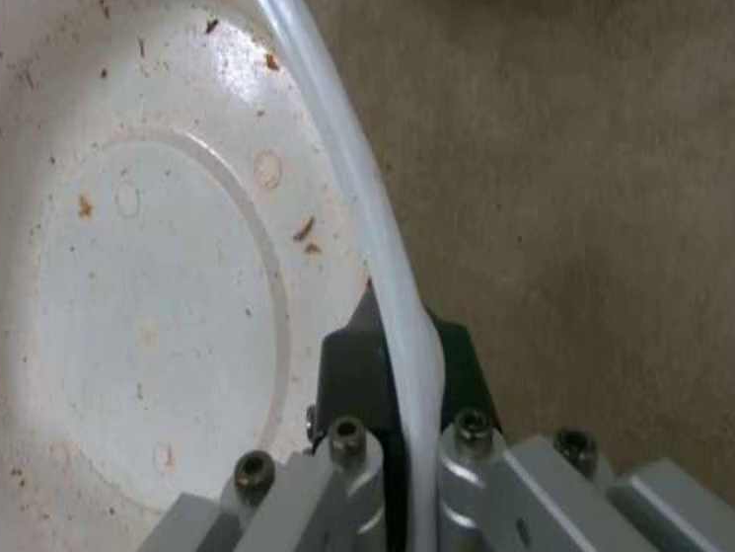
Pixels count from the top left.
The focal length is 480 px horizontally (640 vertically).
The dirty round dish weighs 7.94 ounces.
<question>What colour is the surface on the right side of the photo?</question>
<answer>Brown</answer>
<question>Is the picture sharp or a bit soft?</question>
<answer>A bit soft</answer>
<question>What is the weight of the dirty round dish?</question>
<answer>7.94 ounces</answer>
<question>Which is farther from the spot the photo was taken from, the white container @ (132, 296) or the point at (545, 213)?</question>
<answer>The point at (545, 213).</answer>
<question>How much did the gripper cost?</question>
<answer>The photo doesn't show what the gripper cost, so I can't tell.</answer>
